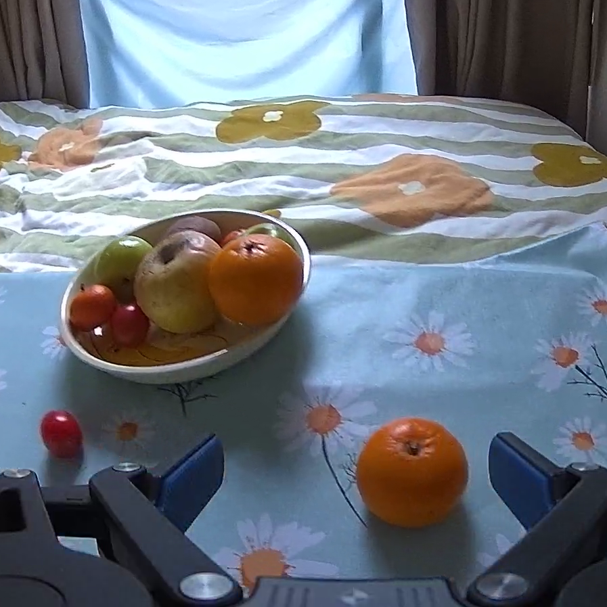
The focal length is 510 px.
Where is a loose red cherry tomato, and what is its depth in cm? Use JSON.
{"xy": [61, 433], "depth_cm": 27.2}
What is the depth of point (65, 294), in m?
0.354
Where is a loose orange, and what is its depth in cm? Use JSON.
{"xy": [411, 471], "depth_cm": 23.2}
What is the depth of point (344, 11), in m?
1.383
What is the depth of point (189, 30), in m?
1.397
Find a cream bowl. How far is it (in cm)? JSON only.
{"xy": [185, 372], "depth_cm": 30.2}
